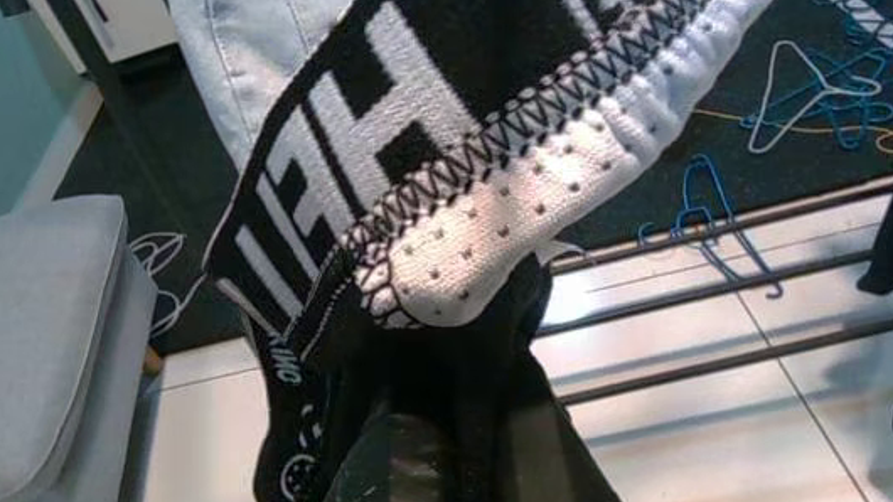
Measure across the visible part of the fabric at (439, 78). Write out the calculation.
True size ≈ 3.3 cm
Edge pixels: (354, 2), (587, 211)
Size in the image = √((587 - 354)² + (211 - 2)²) = 313 px
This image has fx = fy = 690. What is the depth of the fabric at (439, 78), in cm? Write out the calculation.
Distance from the camera = focal length · true size / size in the image = 690 · 3.3 / 313 = 7.3 cm
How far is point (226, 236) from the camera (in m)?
0.10
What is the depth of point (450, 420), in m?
0.07
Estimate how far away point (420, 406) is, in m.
0.08
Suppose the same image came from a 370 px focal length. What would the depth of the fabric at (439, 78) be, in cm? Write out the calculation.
Distance from the camera = focal length · true size / size in the image = 370 · 3.3 / 313 = 3.9 cm
